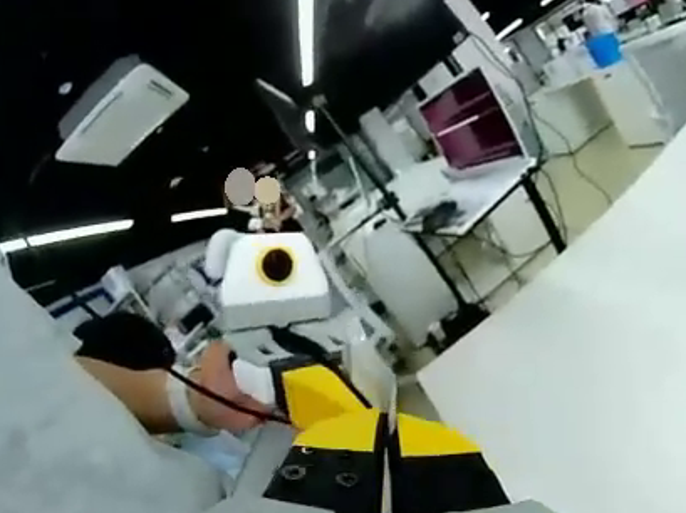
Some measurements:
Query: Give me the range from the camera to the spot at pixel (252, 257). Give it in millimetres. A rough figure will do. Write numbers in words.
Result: Two hundred twenty-nine millimetres.
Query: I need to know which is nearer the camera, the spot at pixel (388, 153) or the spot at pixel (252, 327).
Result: The spot at pixel (252, 327).
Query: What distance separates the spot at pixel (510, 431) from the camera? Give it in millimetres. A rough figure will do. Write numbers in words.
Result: Three hundred twenty-seven millimetres.
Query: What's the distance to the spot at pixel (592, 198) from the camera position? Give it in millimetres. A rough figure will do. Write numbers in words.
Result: Two thousand twenty-two millimetres.
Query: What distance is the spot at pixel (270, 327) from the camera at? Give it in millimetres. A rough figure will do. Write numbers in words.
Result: Two hundred twenty-nine millimetres.
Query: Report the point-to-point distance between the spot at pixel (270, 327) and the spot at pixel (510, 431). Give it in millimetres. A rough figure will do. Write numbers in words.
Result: Two hundred ninety millimetres.
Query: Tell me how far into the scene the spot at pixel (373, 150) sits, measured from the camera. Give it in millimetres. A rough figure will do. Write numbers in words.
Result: Five thousand one hundred seventy-one millimetres.
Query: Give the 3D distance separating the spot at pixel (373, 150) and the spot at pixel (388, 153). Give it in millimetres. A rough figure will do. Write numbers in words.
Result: Two hundred thirty-three millimetres.
